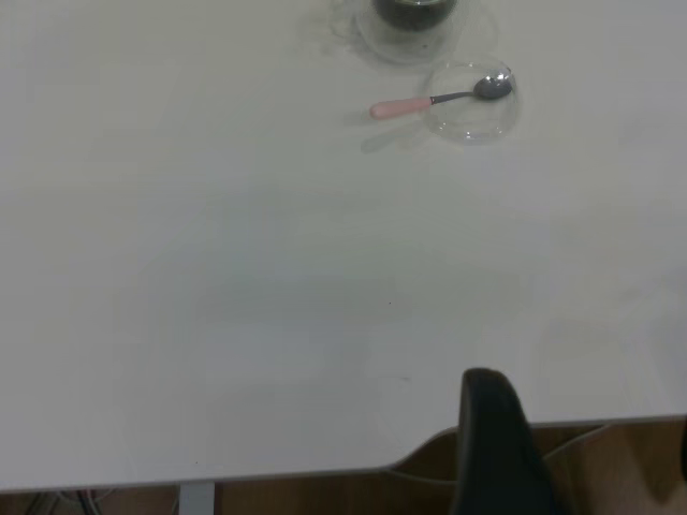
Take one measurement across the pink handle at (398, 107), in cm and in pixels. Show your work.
Actual size ≈ 5.3 cm
Endpoints: (371, 113), (431, 101)
Size in the image = √((431 − 371)² + (113 − 101)²) = 61 px
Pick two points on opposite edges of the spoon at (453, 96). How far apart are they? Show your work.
Actual size ≈ 12.3 cm
Endpoints: (373, 117), (510, 82)
Size in the image = √((510 − 373)² + (117 − 82)²) = 141 px
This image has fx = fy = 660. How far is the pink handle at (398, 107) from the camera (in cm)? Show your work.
Distance = focal length × actual size / size in the image = 660 × 5.3 / 61 = 57.3 cm
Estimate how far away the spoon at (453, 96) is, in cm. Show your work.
Distance = focal length × actual size / size in the image = 660 × 12.3 / 141 = 57.6 cm
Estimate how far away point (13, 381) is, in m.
0.472
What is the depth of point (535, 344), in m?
0.483
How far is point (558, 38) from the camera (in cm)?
60.2
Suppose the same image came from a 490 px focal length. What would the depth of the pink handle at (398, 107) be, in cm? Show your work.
Distance = focal length × actual size / size in the image = 490 × 5.3 / 61 = 42.6 cm
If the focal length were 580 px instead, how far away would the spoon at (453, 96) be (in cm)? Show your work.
Distance = focal length × actual size / size in the image = 580 × 12.3 / 141 = 50.6 cm
